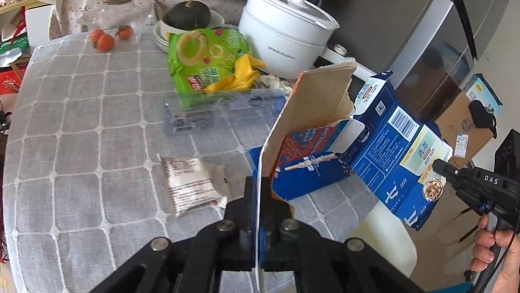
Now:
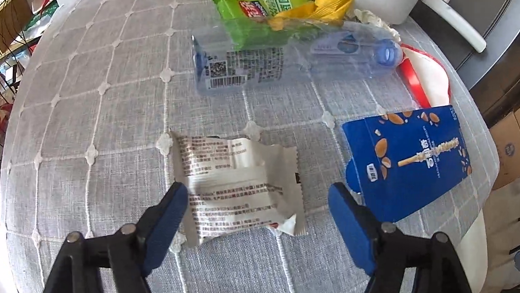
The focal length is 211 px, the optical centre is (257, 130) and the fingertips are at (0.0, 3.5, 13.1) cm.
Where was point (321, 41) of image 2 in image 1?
[237, 102]
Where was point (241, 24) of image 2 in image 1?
[189, 94]
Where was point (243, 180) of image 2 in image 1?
[198, 178]
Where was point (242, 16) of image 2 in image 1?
[189, 88]
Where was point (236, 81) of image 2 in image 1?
[189, 129]
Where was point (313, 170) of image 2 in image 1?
[234, 176]
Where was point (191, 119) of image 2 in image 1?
[163, 151]
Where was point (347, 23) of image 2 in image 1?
[253, 89]
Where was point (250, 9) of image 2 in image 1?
[193, 82]
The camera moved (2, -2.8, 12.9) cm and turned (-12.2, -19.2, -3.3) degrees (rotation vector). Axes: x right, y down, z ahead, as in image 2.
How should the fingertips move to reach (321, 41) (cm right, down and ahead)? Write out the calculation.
Match in image 1: (237, 102)
Lens distortion: too large to triangulate
Estimated depth ≈ 16.3 cm
Right of the camera ≈ 5.5 cm
Down from the camera ≈ -7.6 cm
Offset = (right, down, depth) - fingertips = (5.5, -7.6, 16.3) - (0.0, 3.5, 13.1) = (5.5, -11.1, 3.2) cm
Between the fingers? no
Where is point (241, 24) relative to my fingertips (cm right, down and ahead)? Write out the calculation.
Match in image 1: (189, 94)
Lens distortion: too large to triangulate
Estimated depth ≈ 13.9 cm
Right of the camera ≈ -1.1 cm
Down from the camera ≈ -7.7 cm
Offset = (right, down, depth) - fingertips = (-1.1, -7.7, 13.9) - (0.0, 3.5, 13.1) = (-1.1, -11.2, 0.8) cm
Between the fingers? no
